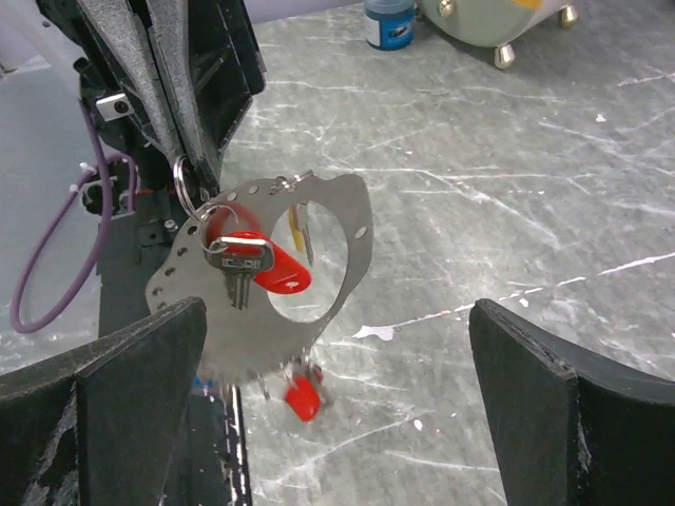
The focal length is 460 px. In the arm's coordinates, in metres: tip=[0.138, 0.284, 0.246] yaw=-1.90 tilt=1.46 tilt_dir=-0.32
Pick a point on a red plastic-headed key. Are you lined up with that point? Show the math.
Red plastic-headed key: at (302, 395)
Spot straight below the gripper: (370, 449)
Gap right in the image ≈ -0.052 m
Gap up in the image ≈ 0.036 m
Image right, in the arm's axes = (cos(yaw), sin(yaw)) = (cos(-1.90), sin(-1.90)) = (-0.323, -0.946)
Image up, in the arm's axes = (-sin(yaw), cos(yaw)) = (0.946, -0.323)
Move = gap right · image right + gap up · image up = -0.052 · (-0.323, -0.946) + 0.036 · (0.946, -0.323) = (0.051, 0.038) m
New position = tip + move = (0.138, 0.284) + (0.051, 0.038) = (0.189, 0.322) m
Length of the move = √(0.051² + 0.038²) = 0.064 m
Lined up (within 0.02 m)? 0.064 ≥ 0.02, so no
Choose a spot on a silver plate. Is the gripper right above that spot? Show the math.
Silver plate: at (255, 342)
Spot straight below the gripper: (370, 449)
Gap right in the image ≈ -0.037 m
Gap up in the image ≈ 0.004 m
Image right, in the arm's axes = (cos(yaw), sin(yaw)) = (cos(-1.90), sin(-1.90)) = (-0.323, -0.946)
Image up, in the arm's axes = (-sin(yaw), cos(yaw)) = (0.946, -0.323)
Move = gap right · image right + gap up · image up = -0.037 · (-0.323, -0.946) + 0.004 · (0.946, -0.323) = (0.016, 0.034) m
New position = tip + move = (0.138, 0.284) + (0.016, 0.034) = (0.154, 0.318) m
Length of the move = √(0.016² + 0.034²) = 0.038 m
Lined up (within 0.02 m)? 0.038 ≥ 0.02, so no
